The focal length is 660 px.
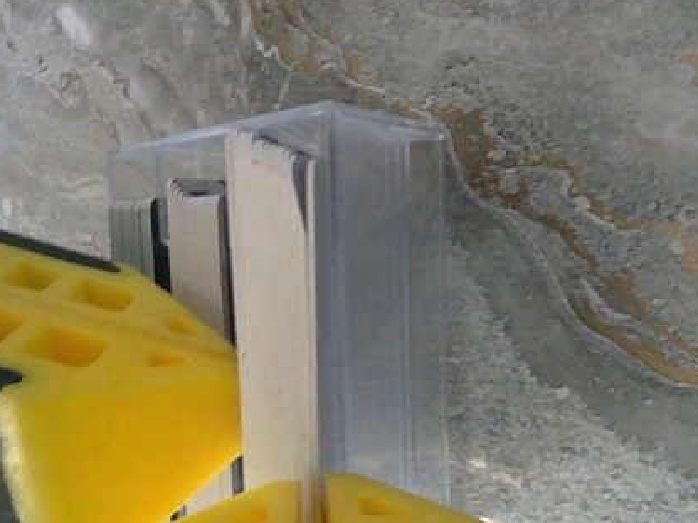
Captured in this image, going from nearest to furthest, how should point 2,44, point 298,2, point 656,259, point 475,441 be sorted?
point 656,259
point 475,441
point 298,2
point 2,44

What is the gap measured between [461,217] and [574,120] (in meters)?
0.034

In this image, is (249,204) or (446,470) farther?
(446,470)

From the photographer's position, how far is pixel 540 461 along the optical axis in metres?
0.153

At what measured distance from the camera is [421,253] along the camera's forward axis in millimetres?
155

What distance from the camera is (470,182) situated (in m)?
0.158

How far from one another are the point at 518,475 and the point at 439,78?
96 millimetres

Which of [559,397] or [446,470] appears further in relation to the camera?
[446,470]

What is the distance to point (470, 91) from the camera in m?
0.155

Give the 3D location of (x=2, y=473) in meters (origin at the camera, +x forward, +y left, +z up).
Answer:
(0.082, 0.045, -0.028)

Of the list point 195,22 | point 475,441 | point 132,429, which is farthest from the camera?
point 195,22

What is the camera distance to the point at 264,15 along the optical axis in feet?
0.642

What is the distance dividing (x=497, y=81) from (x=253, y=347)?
0.289ft

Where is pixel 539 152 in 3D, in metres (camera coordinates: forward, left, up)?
(0.146, -0.041, 0.024)

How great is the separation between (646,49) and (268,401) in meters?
0.099

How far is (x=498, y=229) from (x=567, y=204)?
1.7 centimetres

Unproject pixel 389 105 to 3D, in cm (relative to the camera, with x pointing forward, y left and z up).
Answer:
(17.0, -1.0, 4.0)

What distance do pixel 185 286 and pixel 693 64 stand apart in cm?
10.4

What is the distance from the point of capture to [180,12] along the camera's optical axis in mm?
221

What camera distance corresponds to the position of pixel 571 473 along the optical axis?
14.9cm

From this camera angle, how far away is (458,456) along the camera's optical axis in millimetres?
168

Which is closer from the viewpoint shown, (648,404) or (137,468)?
(137,468)

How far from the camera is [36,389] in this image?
3.24 inches
